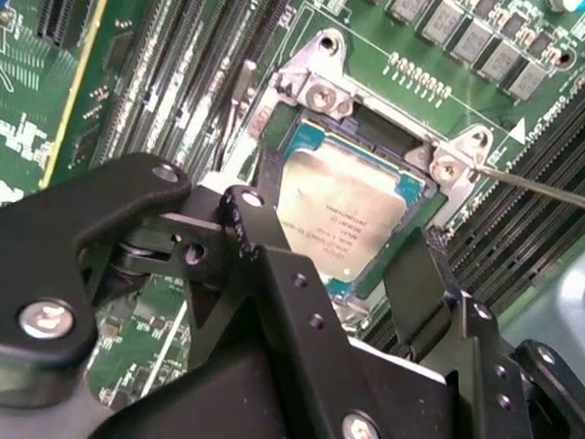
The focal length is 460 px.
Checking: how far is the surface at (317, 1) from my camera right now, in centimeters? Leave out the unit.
12.9
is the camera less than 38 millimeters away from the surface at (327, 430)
no
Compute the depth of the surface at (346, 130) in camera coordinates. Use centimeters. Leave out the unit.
14.3
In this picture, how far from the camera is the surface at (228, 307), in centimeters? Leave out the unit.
9.7
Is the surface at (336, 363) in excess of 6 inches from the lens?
no
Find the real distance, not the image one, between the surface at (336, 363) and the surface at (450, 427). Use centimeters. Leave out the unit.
2.8
